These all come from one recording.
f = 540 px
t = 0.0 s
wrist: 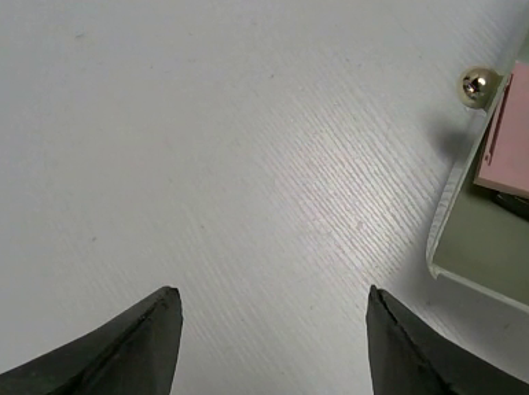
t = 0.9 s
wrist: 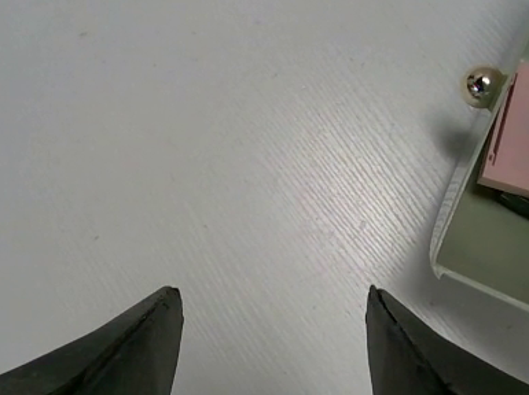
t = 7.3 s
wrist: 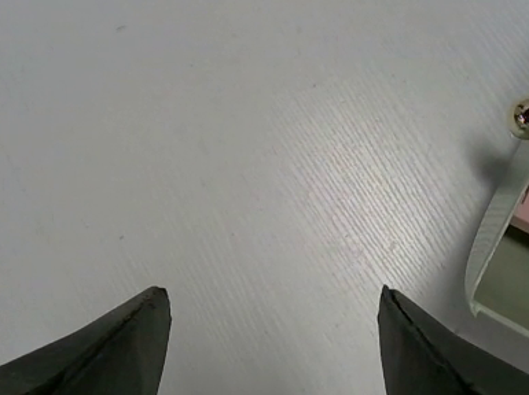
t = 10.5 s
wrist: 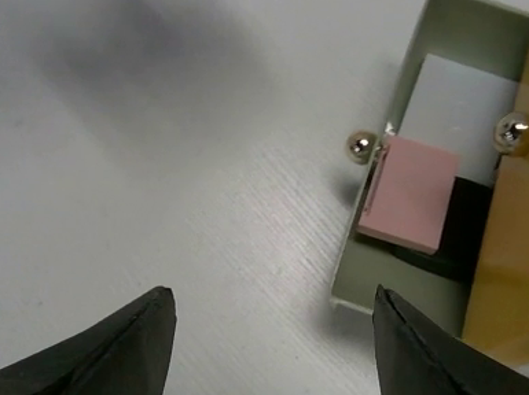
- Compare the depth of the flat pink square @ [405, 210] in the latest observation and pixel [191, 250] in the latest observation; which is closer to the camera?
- the flat pink square @ [405, 210] in the latest observation
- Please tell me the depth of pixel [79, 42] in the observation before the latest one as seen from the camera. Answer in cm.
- around 38.3 centimeters
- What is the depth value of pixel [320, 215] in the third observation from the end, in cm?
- around 34.1 centimeters
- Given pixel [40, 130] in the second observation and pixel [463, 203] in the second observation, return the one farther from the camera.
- pixel [40, 130] in the second observation
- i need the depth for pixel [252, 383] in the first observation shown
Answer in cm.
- around 32.3 centimeters
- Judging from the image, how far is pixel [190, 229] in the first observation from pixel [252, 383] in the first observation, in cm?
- around 10.5 centimeters
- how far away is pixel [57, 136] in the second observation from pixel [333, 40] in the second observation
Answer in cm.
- around 19.7 centimeters
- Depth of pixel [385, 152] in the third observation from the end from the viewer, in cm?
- around 34.5 centimeters
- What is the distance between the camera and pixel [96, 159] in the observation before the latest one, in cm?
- around 36.4 centimeters
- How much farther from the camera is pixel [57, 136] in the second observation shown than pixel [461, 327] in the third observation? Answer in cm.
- 6.3 centimeters
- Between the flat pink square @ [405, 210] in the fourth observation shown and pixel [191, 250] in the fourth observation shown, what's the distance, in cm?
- around 15.6 centimeters
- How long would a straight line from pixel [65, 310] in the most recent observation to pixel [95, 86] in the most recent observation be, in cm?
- around 17.7 centimeters
